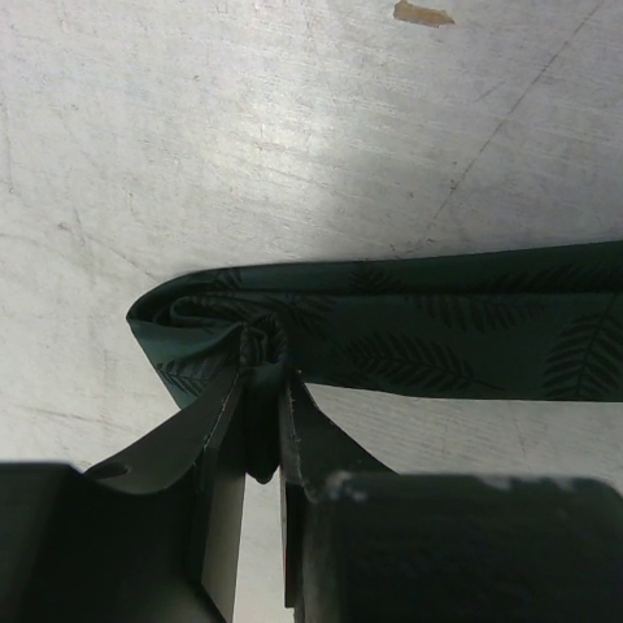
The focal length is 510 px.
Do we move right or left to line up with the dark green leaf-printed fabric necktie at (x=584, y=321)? Right.
